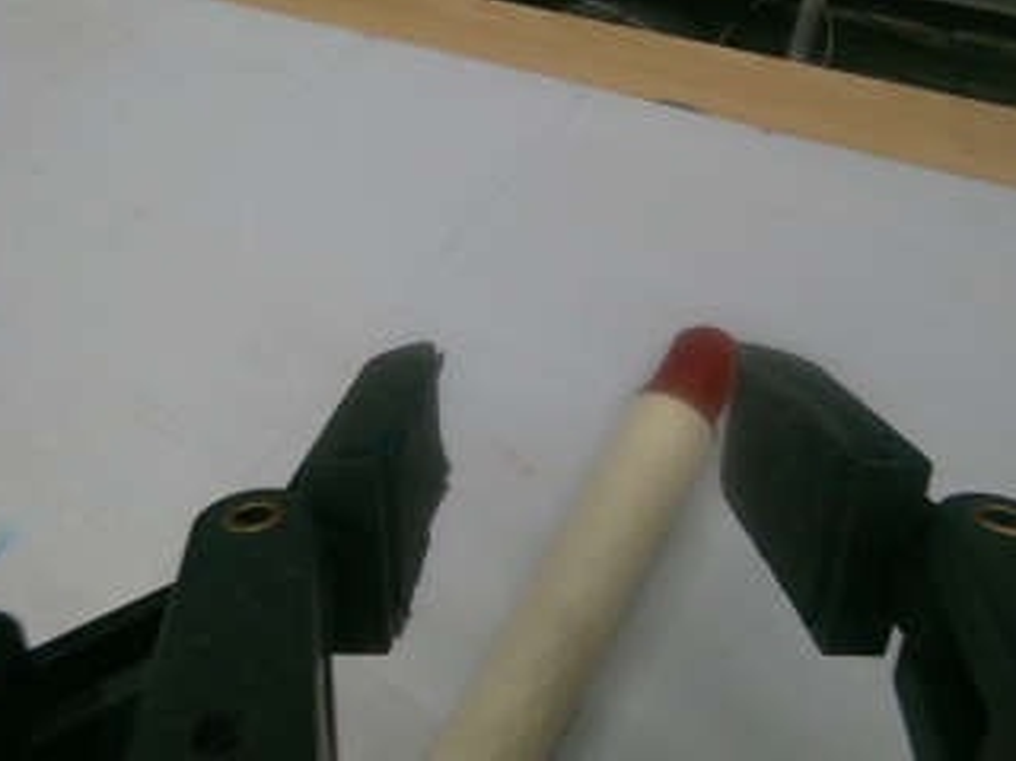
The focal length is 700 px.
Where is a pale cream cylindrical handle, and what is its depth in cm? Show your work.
Position in the image: (520, 695)
Opposite edges: (539, 570), (619, 616)
Size in the image = sqrt((619 - 539)**2 + (616 - 570)**2) = 92 px
True size ~ 1.9 cm
Depth = focal length * true size / size in the image = 700 * 1.9 / 92 = 14.5 cm
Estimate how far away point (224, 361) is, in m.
0.215
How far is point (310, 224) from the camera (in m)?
0.254
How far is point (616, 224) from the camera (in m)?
0.247
